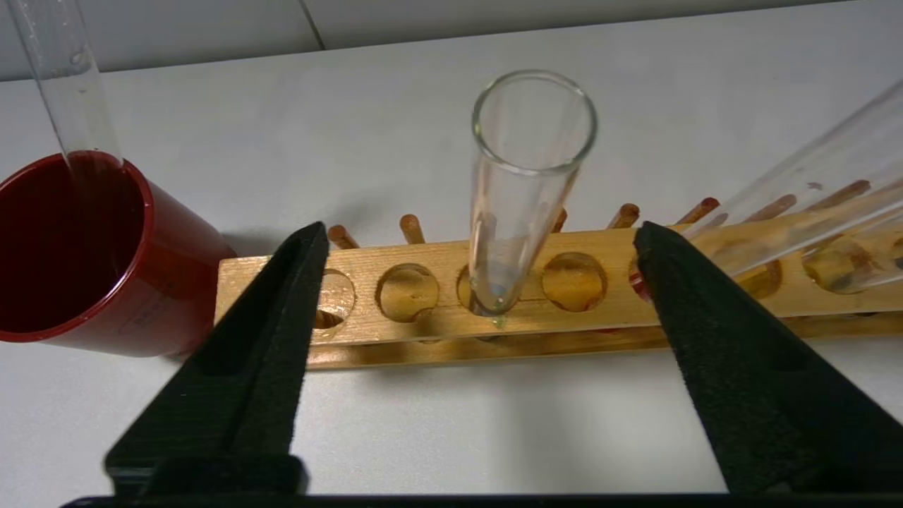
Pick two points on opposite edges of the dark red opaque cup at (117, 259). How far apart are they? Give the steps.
Real span ≈ 8.3 cm
Endpoints: (117, 168), (117, 353)
Span in the image = 353 − 168 = 185 px
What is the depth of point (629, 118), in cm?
28.3
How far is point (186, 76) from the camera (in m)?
0.329
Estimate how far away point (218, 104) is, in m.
0.318
